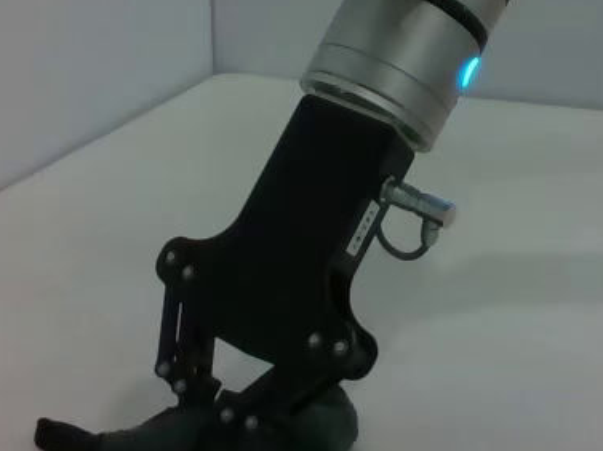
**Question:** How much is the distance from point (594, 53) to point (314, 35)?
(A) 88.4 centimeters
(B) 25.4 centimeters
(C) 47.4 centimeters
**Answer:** B

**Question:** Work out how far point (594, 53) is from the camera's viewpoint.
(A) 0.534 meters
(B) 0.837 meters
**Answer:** B

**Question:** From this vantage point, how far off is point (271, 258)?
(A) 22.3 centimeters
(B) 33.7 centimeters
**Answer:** B

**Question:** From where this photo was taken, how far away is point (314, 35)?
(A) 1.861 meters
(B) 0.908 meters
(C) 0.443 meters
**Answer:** B

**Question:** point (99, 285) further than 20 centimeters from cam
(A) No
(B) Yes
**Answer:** B

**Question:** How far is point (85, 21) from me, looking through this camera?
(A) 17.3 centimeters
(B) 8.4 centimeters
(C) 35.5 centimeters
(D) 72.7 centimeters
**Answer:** D

